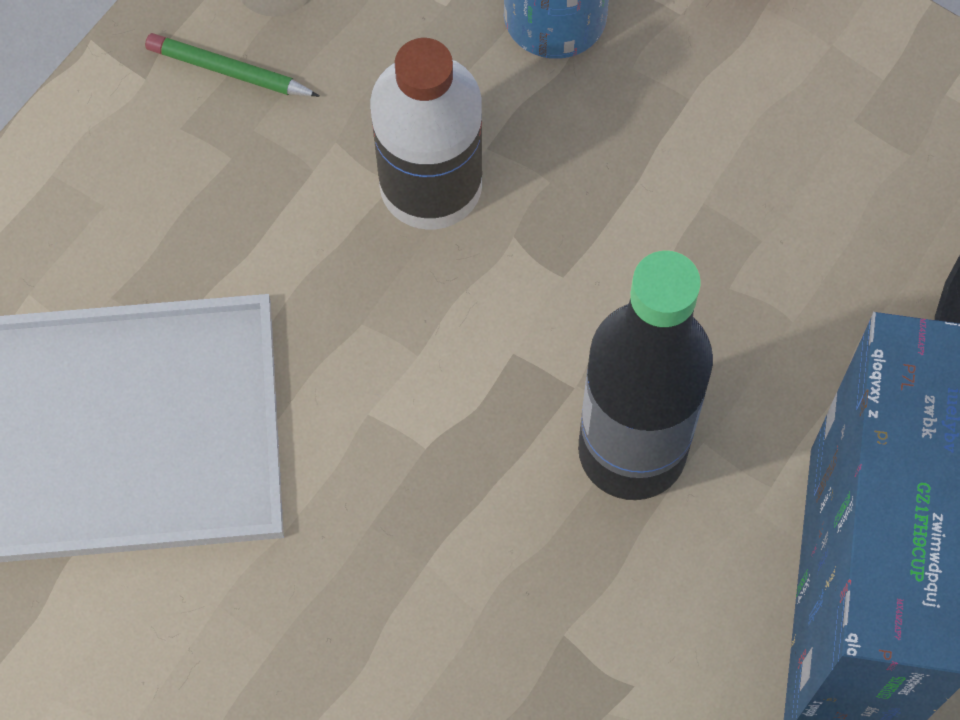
Query: is the camera less than 2.1 metres away from the pen @ (226, 66)
(Y/N)
Result: Y.
Query: Could you estimate how far the spot at (777, 469) is from the camera? Round it.
Result: Depth: 1.12 metres.
Query: Which is the more faraway one, the spot at (744, 505) or the bottle @ (646, 382)?
Result: The spot at (744, 505), I'd say.
Query: Which is farther from the spot the photo was taken from, the spot at (128, 394) or the spot at (947, 324)?
Result: That would be the spot at (128, 394).
Query: So how far away from us is the spot at (245, 552) in this picture? Round it.
Result: 1.10 metres from the camera.
